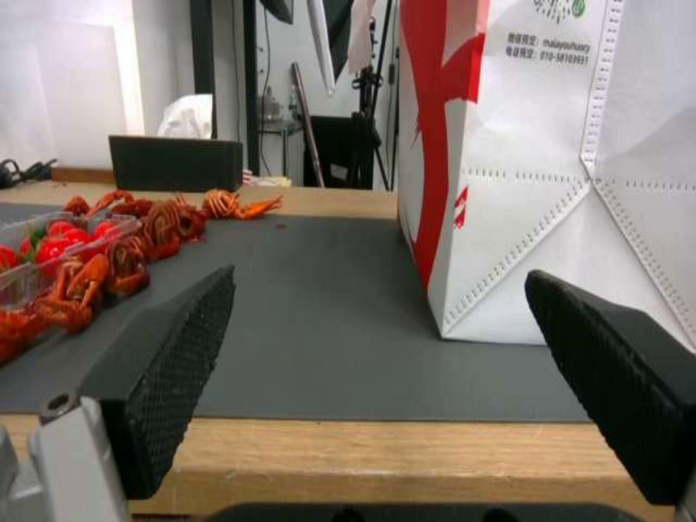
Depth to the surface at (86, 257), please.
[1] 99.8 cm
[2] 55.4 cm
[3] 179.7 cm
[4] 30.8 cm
4
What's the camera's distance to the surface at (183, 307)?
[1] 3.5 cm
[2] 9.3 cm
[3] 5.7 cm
2
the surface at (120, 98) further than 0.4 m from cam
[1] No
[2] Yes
2
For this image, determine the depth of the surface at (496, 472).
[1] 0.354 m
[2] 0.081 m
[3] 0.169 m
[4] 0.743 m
3
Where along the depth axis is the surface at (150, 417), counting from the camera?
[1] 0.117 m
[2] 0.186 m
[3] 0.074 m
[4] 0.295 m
3
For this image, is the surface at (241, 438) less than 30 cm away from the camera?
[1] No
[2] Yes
2
